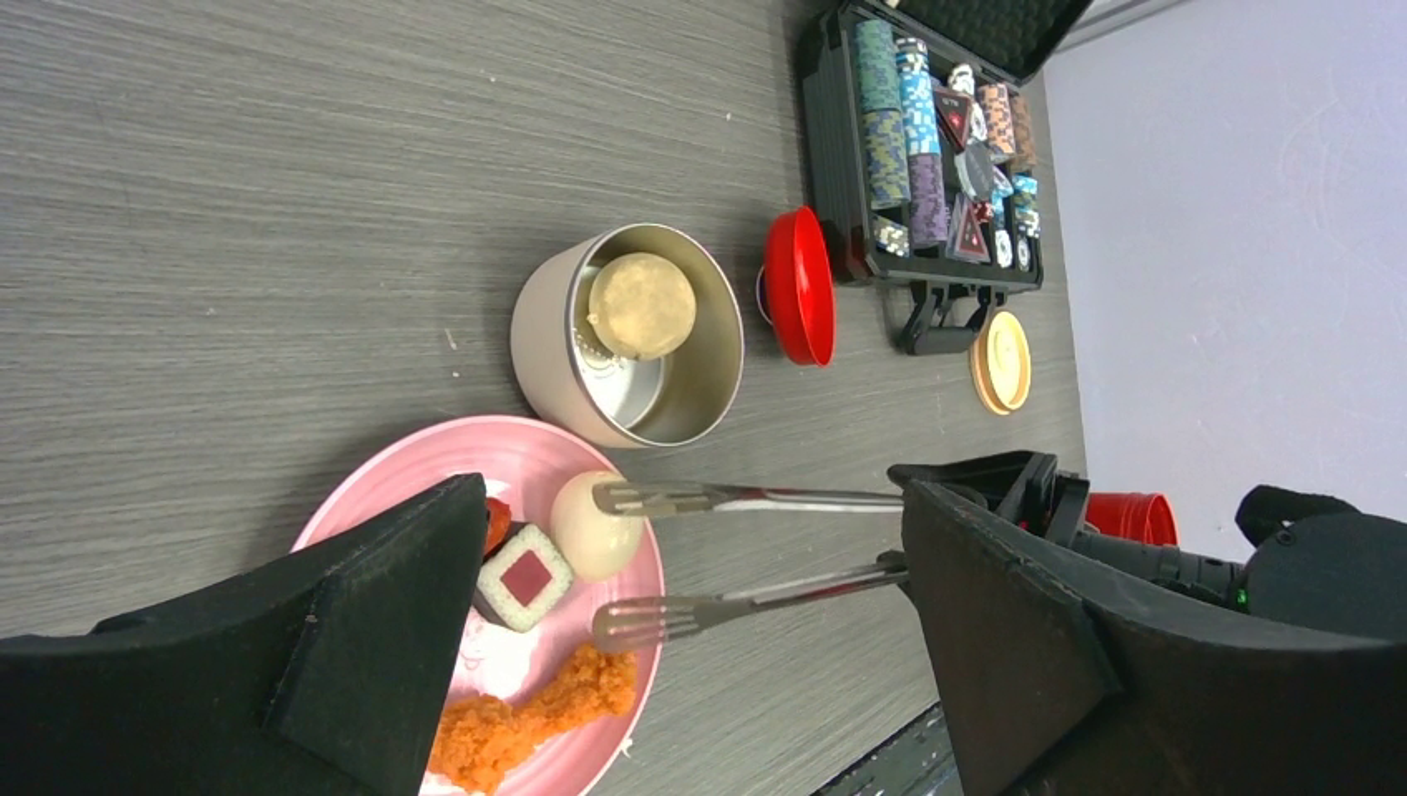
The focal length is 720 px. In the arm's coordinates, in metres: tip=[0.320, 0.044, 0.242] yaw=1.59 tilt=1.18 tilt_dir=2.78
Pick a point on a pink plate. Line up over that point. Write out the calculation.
Pink plate: at (525, 455)
Where the gripper would land: (348, 504)
Error right in the picture ≈ 0.077 m
Error up in the picture ≈ 0.026 m
Picture right, in the arm's axes = (cos(yaw), sin(yaw)) = (cos(1.59), sin(1.59)) = (-0.019, 1.000)
Picture up, in the arm's axes = (-sin(yaw), cos(yaw)) = (-1.000, -0.019)
Move = error right · picture right + error up · picture up = 0.077 · (-0.019, 1.000) + 0.026 · (-1.000, -0.019) = (-0.027, 0.077) m
Goal = tip + move = (0.320, 0.044) + (-0.027, 0.077) = (0.293, 0.121) m
Length of the move = √((-0.027)² + 0.077²) = 0.082 m
Lined up before the move (within 0.02 m)? 0.082 ≥ 0.02, so no
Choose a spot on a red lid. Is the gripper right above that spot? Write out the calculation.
Red lid: at (803, 330)
Where the gripper would land: (348, 504)
Error right in the picture ≈ 0.246 m
Error up in the picture ≈ 0.112 m
Picture right, in the arm's axes = (cos(yaw), sin(yaw)) = (cos(1.59), sin(1.59)) = (-0.019, 1.000)
Picture up, in the arm's axes = (-sin(yaw), cos(yaw)) = (-1.000, -0.019)
Move = error right · picture right + error up · picture up = 0.246 · (-0.019, 1.000) + 0.112 · (-1.000, -0.019) = (-0.117, 0.244) m
Goal = tip + move = (0.320, 0.044) + (-0.117, 0.244) = (0.203, 0.288) m
Length of the move = √((-0.117)² + 0.244²) = 0.271 m
Lined up (within 0.02 m)? 0.271 ≥ 0.02, so no
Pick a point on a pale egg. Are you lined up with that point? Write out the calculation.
Pale egg: at (593, 538)
Where the gripper would land: (348, 504)
Error right in the picture ≈ 0.107 m
Error up in the picture ≈ -0.016 m
Picture right, in the arm's axes = (cos(yaw), sin(yaw)) = (cos(1.59), sin(1.59)) = (-0.019, 1.000)
Picture up, in the arm's axes = (-sin(yaw), cos(yaw)) = (-1.000, -0.019)
Move = error right · picture right + error up · picture up = 0.107 · (-0.019, 1.000) + (-0.016) · (-1.000, -0.019) = (0.014, 0.107) m
Goal = tip + move = (0.320, 0.044) + (0.014, 0.107) = (0.334, 0.151) m
Length of the move = √(0.014² + 0.107²) = 0.108 m
Lined up (within 0.02 m)? 0.108 ≥ 0.02, so no
